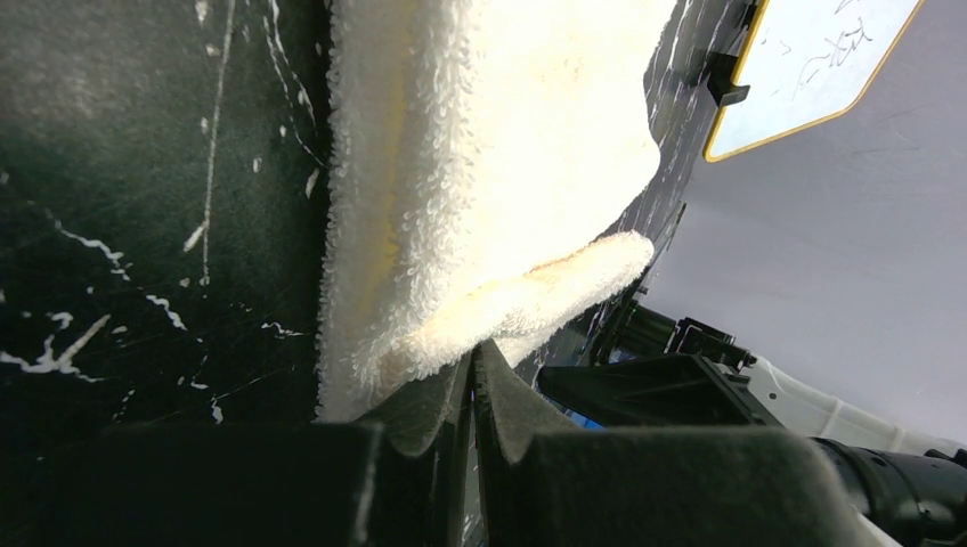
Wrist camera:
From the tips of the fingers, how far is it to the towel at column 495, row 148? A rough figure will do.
Roughly 64 millimeters.

